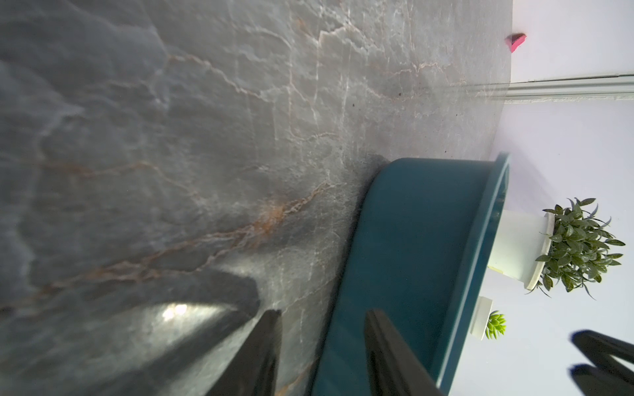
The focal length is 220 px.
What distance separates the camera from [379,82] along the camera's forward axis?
0.132m

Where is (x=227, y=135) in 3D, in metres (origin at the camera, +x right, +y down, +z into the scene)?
(-0.030, -0.019, 0.074)

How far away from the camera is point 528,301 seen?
61.8 cm

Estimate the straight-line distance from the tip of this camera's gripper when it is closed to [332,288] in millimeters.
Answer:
49

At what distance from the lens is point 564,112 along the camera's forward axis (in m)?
0.580

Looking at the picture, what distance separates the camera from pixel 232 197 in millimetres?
80

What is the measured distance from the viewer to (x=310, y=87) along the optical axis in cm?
9.5

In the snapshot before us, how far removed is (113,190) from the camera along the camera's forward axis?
56 mm

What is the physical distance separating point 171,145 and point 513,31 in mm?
668

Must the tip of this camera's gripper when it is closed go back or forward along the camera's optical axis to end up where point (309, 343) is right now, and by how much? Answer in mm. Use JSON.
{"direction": "forward", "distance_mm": 42}

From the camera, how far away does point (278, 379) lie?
0.122 m

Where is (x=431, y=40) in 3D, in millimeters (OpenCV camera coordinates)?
(86, -112, 172)

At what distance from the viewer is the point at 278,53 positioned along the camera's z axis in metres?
0.081

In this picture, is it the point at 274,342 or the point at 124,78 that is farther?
the point at 274,342

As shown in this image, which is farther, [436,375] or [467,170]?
[467,170]

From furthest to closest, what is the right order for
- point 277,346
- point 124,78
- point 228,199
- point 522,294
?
point 522,294, point 277,346, point 228,199, point 124,78

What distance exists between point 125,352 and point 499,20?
50.4 centimetres

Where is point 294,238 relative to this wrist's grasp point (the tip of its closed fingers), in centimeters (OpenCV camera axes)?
(-1.2, -3.1, 1.2)

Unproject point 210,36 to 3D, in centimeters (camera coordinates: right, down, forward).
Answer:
(-3.2, -4.3, 6.4)

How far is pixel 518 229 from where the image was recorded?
18.73 inches

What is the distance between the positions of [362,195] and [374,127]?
0.134 ft

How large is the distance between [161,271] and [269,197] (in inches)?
1.66

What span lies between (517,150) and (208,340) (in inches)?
32.79

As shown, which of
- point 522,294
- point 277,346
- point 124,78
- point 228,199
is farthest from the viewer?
point 522,294

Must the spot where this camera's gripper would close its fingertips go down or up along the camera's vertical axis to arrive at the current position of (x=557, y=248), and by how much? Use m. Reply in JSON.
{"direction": "down", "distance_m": 0.047}

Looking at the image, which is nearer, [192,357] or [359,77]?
[192,357]

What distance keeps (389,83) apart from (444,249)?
3.84 inches
